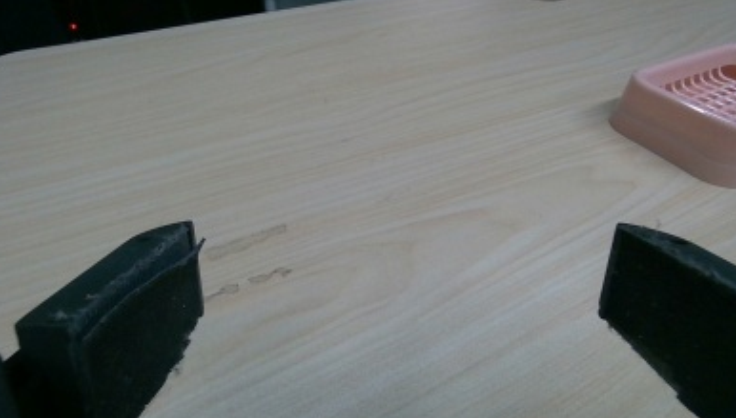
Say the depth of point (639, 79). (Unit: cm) 25.1 cm
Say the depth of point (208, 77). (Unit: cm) 32.3 cm
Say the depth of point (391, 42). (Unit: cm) 37.0 cm
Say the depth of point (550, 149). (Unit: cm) 25.4 cm
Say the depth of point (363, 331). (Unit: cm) 16.5 cm
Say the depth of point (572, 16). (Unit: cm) 41.8 cm
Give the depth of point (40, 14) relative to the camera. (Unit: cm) 104.1 cm
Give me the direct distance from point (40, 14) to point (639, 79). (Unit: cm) 134.0 cm
